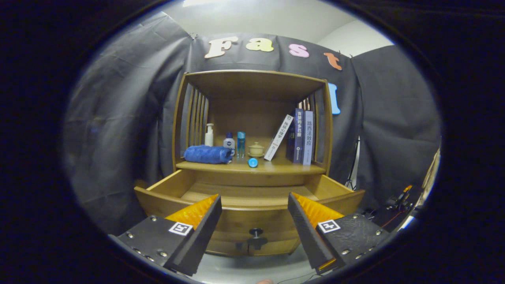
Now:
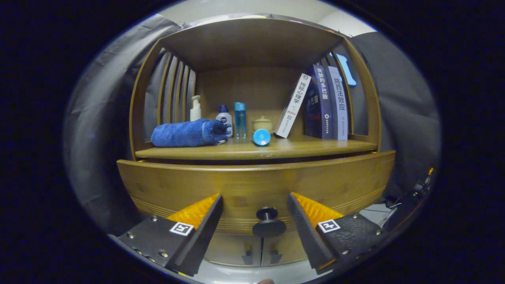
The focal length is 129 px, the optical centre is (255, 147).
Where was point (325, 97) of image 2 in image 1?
[299, 135]
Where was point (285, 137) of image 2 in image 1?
[269, 160]
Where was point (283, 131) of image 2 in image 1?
[268, 156]
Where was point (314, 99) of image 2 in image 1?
[292, 135]
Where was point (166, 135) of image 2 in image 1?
[196, 155]
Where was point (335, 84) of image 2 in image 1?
[307, 126]
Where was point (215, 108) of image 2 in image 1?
[222, 133]
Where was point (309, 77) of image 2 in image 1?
[292, 117]
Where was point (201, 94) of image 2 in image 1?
[212, 119]
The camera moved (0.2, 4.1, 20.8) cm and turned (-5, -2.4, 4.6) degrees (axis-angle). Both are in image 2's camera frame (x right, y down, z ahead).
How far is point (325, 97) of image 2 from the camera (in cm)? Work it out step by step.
In image 1: (299, 135)
Lens distortion: too large to triangulate
Estimated depth ≈ 30.4 cm
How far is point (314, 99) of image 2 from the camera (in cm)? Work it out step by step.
In image 1: (292, 135)
Lens distortion: too large to triangulate
Estimated depth ≈ 35.1 cm
